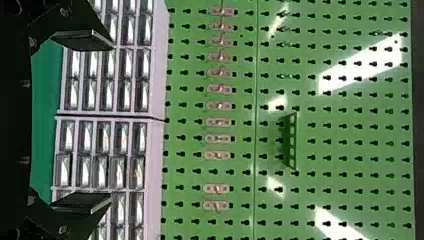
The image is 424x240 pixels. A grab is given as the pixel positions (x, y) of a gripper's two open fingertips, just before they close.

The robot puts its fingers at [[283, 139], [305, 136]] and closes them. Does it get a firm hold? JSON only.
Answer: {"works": true}

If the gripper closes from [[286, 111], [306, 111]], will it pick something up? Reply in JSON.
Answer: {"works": false, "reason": "slips"}

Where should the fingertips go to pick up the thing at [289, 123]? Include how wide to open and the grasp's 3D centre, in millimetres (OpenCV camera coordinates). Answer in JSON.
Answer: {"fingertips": [[282, 138], [306, 143]], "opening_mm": 68, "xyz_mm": [231, 54, 612]}

